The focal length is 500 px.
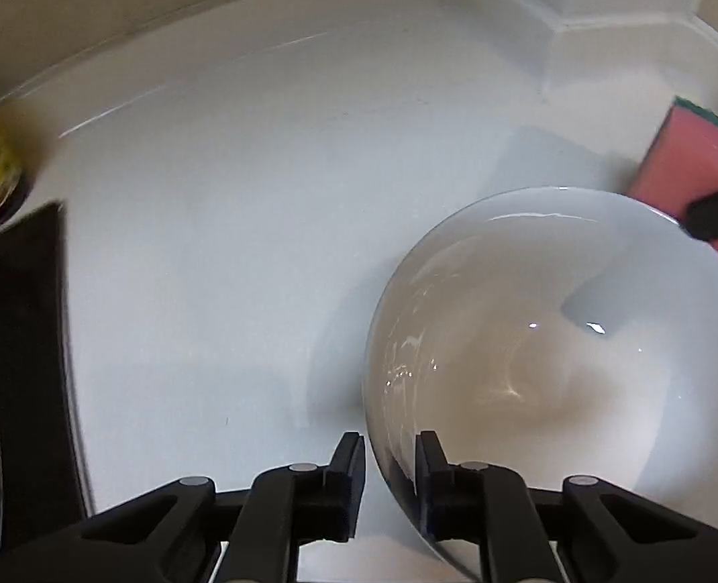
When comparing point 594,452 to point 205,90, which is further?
point 205,90

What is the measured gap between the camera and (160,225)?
0.291 metres

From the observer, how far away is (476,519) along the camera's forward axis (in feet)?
0.304

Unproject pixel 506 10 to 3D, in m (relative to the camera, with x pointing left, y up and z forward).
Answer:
(-0.107, 0.216, 0.328)

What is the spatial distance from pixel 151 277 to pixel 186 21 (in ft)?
0.685

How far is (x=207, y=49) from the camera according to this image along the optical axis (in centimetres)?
35.8

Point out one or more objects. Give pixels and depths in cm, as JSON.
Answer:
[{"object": "white bowl", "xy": [559, 361], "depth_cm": 19.2}]

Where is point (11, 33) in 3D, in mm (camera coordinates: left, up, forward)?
(265, 200, 275)

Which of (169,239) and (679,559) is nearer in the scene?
(679,559)

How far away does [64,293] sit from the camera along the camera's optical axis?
0.273 metres

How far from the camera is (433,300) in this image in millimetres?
174

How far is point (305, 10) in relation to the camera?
0.362 meters

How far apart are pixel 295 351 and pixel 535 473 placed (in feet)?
0.405

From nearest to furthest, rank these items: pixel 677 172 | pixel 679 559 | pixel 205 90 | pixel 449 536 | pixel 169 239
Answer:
pixel 679 559 → pixel 449 536 → pixel 677 172 → pixel 169 239 → pixel 205 90

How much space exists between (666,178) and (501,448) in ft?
0.405

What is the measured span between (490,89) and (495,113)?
0.027m

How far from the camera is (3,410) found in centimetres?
22.8

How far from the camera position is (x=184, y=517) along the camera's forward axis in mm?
76
